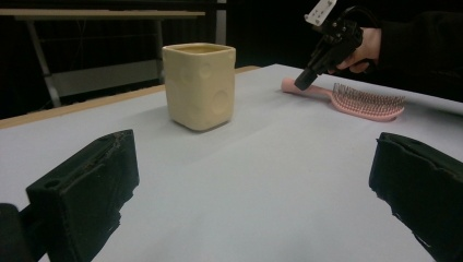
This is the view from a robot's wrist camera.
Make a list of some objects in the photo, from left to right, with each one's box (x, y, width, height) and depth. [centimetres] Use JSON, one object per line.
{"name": "yellow ceramic cup", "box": [163, 43, 73, 88], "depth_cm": 29.6}
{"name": "pink hairbrush", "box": [281, 78, 124, 43], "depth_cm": 44.6}

